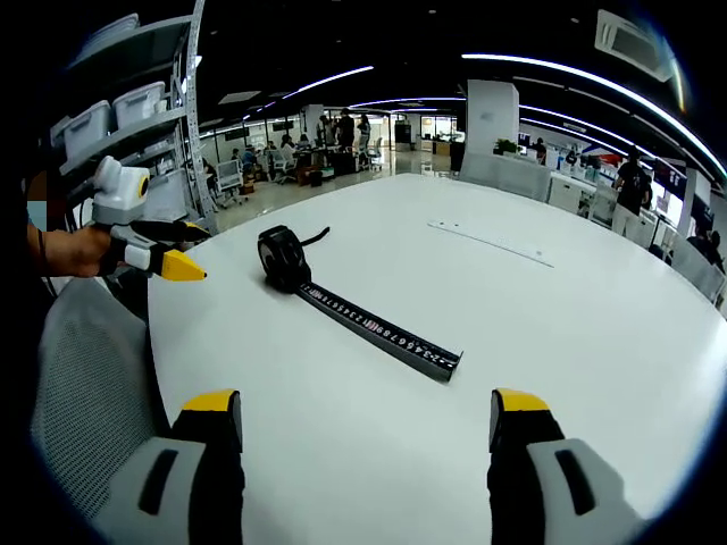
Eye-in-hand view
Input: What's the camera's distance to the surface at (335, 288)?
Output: The surface at (335, 288) sits about 33.8 cm away.
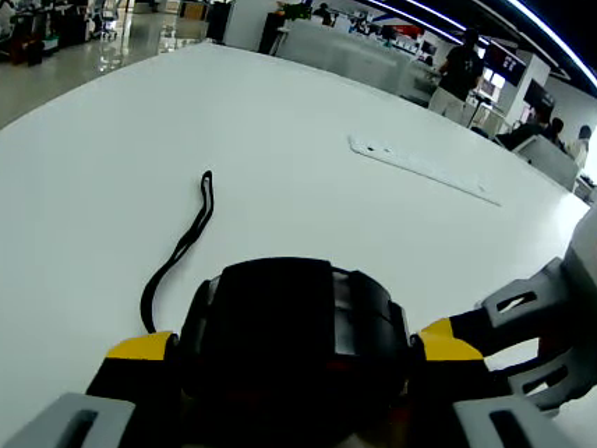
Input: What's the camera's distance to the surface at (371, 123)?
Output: The surface at (371, 123) sits about 53.8 cm away.
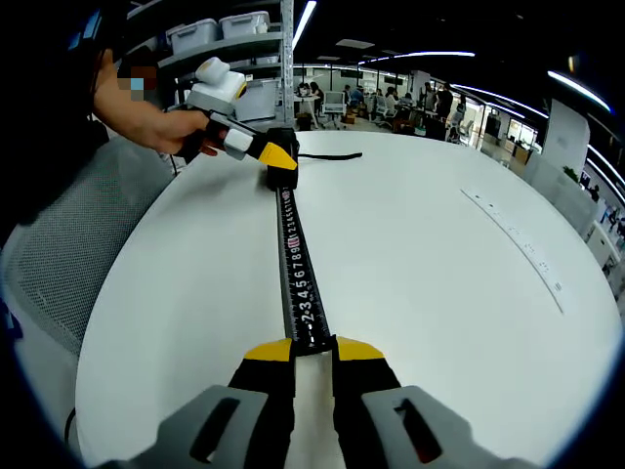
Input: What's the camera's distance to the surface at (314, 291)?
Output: The surface at (314, 291) sits about 14.8 cm away.
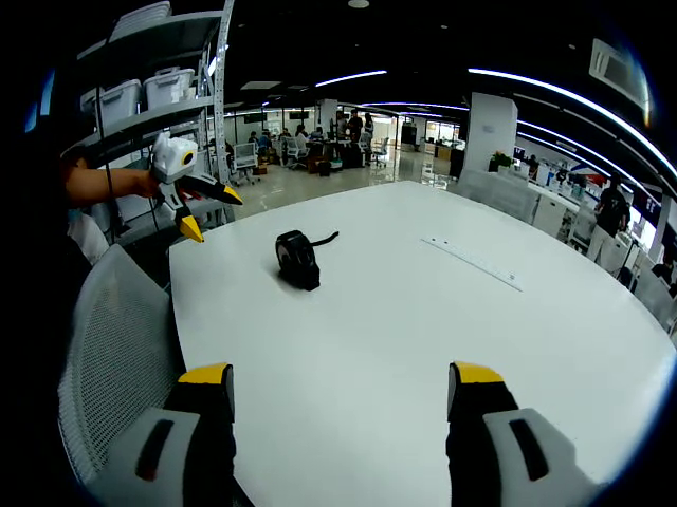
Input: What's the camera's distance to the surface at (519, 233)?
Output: The surface at (519, 233) sits about 63.9 cm away.
